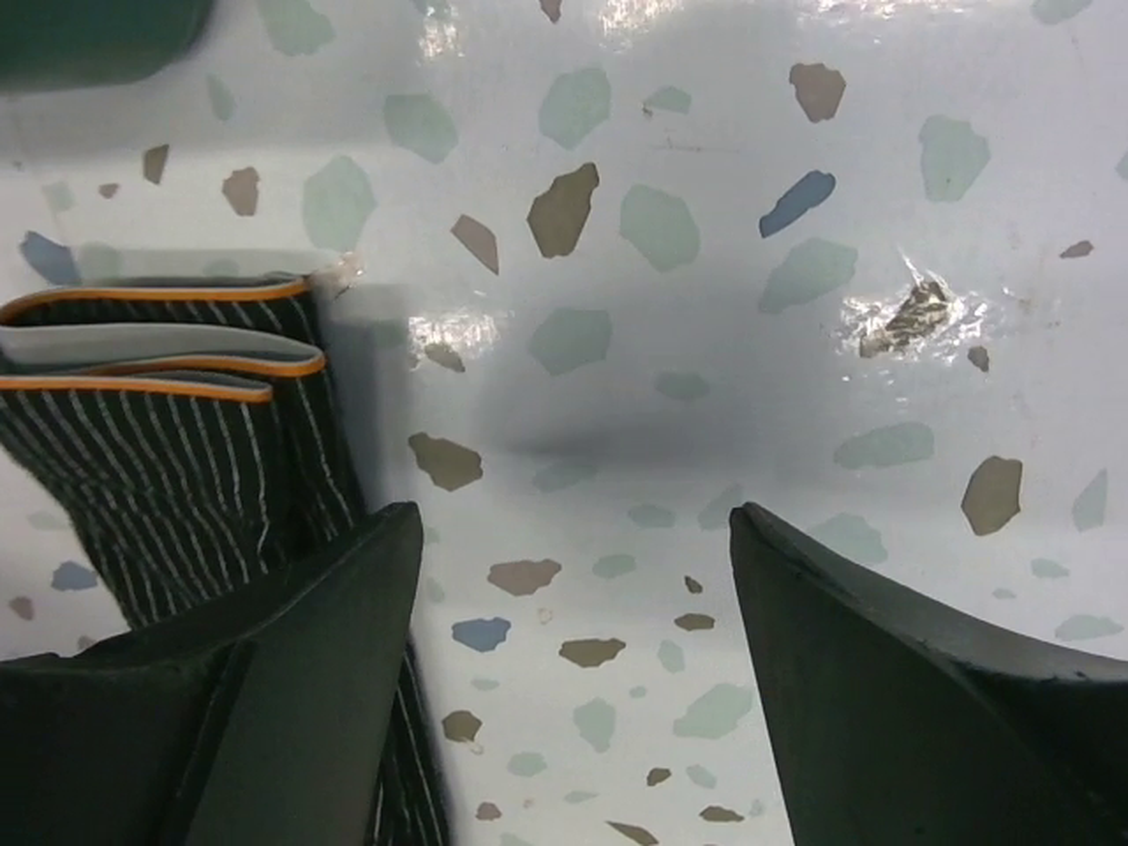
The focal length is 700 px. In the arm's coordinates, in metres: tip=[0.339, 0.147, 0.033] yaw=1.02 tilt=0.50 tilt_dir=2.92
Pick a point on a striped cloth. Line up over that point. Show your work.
Striped cloth: at (170, 406)
Spot straight below the gripper: (588, 472)
Offset right in the picture ≈ -0.080 m
Offset up in the picture ≈ 0.026 m
Picture right, in the arm's axes = (cos(yaw), sin(yaw)) = (cos(1.02), sin(1.02)) = (0.523, 0.852)
Picture up, in the arm's axes = (-sin(yaw), cos(yaw)) = (-0.852, 0.523)
Move = offset right * picture right + offset up * picture up = -0.080 * (0.523, 0.852) + 0.026 * (-0.852, 0.523) = (-0.064, -0.055) m
New position = tip + move = (0.339, 0.147) + (-0.064, -0.055) = (0.275, 0.092) m
Length of the move = sqrt((-0.064)^2 + (-0.055)^2) = 0.084 m
Lined up before moving (within 0.02 m)? 0.084 >= 0.02, so no
